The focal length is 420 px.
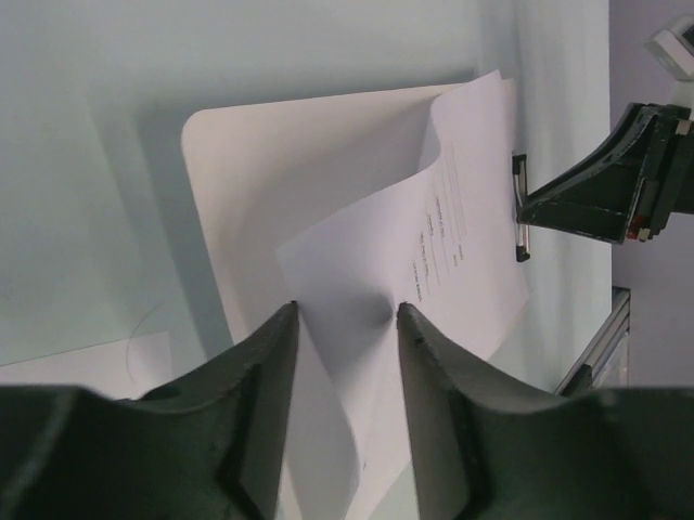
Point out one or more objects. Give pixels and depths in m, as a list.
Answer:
- sheet [455,261]: 0.307 m
- bare folder board [283,163]: 0.219 m

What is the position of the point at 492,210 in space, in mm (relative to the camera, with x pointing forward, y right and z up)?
(343, 115, 43)

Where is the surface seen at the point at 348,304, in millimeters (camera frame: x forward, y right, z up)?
(164, -1, -16)

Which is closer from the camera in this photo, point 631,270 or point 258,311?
point 258,311

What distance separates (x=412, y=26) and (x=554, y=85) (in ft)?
0.78

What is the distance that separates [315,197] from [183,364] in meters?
0.11

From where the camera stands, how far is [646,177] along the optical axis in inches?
12.18

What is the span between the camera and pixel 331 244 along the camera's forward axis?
15.5cm

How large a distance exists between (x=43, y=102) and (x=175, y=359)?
114 millimetres

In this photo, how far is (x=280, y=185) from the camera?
8.67 inches

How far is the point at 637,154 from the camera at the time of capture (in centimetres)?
30.9

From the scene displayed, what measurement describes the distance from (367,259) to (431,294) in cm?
13.5

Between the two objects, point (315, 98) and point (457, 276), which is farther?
point (457, 276)

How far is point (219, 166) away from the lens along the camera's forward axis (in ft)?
0.64

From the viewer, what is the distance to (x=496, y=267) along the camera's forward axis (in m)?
0.36

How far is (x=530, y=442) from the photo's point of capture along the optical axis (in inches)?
1.75

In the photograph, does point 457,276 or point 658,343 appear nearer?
point 457,276

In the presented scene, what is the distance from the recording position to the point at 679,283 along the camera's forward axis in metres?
0.66
